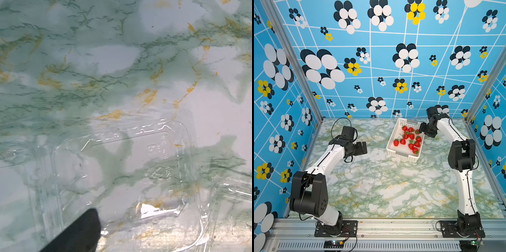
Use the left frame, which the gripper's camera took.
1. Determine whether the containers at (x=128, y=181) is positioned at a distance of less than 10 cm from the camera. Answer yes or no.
No
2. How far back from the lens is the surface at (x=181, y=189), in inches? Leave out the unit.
7.9
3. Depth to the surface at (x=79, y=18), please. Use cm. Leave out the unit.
19.4
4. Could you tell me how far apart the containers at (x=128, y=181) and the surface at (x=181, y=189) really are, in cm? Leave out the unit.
4.8
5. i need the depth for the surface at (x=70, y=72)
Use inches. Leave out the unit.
7.9
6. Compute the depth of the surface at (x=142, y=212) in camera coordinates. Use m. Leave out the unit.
0.207
